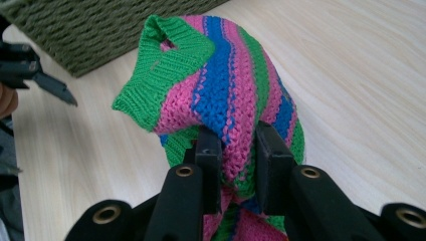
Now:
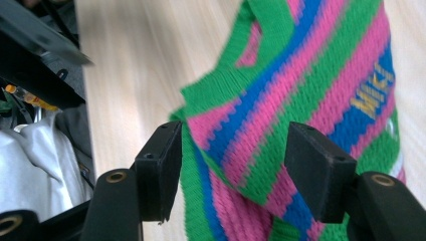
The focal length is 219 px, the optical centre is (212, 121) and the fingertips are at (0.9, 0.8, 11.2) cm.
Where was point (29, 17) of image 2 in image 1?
out of view
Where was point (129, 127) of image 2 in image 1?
[53, 201]
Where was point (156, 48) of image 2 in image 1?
[75, 140]
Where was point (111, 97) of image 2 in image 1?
[39, 179]
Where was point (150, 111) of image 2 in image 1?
[70, 186]
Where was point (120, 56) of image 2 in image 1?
[47, 149]
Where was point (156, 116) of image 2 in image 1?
[74, 189]
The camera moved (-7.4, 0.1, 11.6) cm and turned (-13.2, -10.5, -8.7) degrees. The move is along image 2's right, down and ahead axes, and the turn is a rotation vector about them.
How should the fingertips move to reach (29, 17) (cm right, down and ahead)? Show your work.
Match in image 1: out of view, so can't triangulate
Estimated depth ≈ 9.5 cm
Right of the camera = (x - centre x) × depth / focal length = (29 - 212) × 9.5 / 219 = -7.9 cm
Down from the camera = (y - centre y) × depth / focal length = (17 - 121) × 9.5 / 219 = -4.5 cm
Offset = (right, down, depth) - fingertips = (-7.9, -4.5, 9.5) - (0.9, 0.8, 11.2) = (-8.8, -5.3, -1.7) cm
Would closing now pinch that exact spot? no
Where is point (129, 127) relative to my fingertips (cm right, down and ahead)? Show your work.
Match in image 1: (53, 201)
Lens distortion: small
With the camera's turn undone = (53, 201) rotated by (13.2, 10.5, 8.7) degrees = (107, 124)
Disparity in x = 107 - 129 = -22 px
Pixels from centre = 107 - 212 = -105 px
Depth = (focal length × move right - pixels from centre × move ahead) / disparity = (219 × (-7.4) - (-105) × 11.6) / (-22) = (-1620.6 - (-1218)) / (-22) = -402.6 / (-22) = 18.3 cm
Right of the camera = (x - centre x) × depth / focal length = (129 - 212) × 18.3 / 219 = -6.9 cm
Down from the camera = (y - centre y) × depth / focal length = (127 - 121) × 18.3 / 219 = 0.5 cm
Offset = (right, down, depth) - fingertips = (-6.9, 0.5, 18.3) - (0.9, 0.8, 11.2) = (-7.8, -0.3, 7.1) cm
Would closing now pinch that exact spot? no
